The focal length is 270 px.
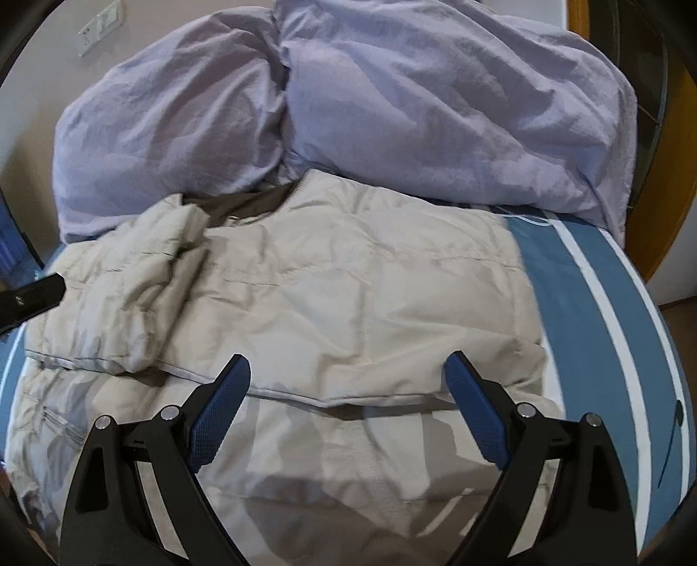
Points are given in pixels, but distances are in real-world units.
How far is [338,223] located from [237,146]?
22.8 centimetres

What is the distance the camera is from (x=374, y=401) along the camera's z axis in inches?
4.69

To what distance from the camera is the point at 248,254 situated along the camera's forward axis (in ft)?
0.73

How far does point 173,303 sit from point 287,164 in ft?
0.89

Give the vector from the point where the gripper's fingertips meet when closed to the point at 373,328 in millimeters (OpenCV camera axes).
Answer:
(12, -13, 10)

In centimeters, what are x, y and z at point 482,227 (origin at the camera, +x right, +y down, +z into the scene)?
(10.8, -4.5, 19.4)

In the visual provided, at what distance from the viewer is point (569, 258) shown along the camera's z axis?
25.6 cm

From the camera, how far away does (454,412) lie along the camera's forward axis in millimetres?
129

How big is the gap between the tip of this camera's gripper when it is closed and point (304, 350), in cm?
2.7

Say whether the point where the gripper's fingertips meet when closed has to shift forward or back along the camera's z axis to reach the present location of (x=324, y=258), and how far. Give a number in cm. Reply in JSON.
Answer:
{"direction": "forward", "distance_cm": 6.7}

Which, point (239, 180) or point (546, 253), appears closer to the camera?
point (546, 253)

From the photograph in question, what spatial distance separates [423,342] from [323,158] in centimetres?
28.5

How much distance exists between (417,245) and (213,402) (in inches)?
6.22

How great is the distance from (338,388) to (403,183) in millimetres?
273

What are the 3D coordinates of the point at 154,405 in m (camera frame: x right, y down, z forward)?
(-0.133, 0.084, 0.134)

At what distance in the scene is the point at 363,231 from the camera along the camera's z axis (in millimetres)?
213

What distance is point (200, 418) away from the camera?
0.07 meters

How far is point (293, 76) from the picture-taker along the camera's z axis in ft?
0.85

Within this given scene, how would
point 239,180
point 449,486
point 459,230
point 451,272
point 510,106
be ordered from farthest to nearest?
point 239,180 > point 510,106 > point 459,230 > point 451,272 > point 449,486

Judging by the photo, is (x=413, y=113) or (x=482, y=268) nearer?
(x=482, y=268)

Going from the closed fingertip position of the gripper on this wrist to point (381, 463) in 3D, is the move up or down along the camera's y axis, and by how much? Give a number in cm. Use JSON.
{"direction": "down", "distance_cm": 5.4}

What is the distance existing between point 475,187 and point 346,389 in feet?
0.97

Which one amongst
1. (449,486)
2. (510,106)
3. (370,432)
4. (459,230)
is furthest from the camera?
(510,106)

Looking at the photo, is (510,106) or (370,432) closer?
(370,432)

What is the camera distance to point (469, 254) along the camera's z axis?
17.1 cm

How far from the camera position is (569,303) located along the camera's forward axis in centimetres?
21.3

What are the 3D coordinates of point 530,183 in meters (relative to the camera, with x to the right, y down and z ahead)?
(0.243, -0.133, 0.280)
